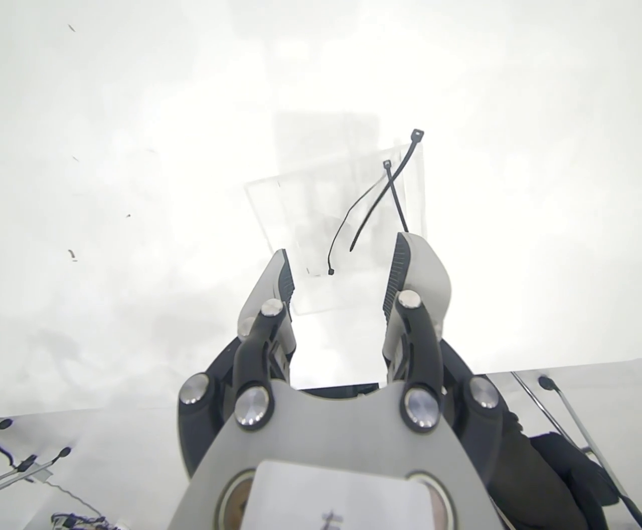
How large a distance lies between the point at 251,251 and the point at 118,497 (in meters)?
4.108

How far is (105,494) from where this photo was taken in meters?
2.331

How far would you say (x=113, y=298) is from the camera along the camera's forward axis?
0.222m

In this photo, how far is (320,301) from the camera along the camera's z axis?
20.7 cm

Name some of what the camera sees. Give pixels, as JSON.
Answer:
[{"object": "clear plastic sheet", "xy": [280, 210]}]

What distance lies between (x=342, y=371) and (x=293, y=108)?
251mm

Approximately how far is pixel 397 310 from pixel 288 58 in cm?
14.8

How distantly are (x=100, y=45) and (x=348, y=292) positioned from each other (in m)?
0.229

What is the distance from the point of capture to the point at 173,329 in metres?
0.237

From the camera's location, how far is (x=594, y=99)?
12.8 centimetres

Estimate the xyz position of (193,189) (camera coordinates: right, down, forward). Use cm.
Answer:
(-11.0, -4.3, 16.7)

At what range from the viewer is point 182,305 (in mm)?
220

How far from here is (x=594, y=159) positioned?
0.142 m

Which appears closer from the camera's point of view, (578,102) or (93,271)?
(578,102)

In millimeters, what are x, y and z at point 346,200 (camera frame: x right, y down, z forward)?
(4, -35, 163)

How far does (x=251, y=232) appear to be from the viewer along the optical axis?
18.0 cm

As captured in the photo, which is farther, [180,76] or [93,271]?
[93,271]

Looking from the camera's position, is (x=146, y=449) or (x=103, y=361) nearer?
(x=103, y=361)
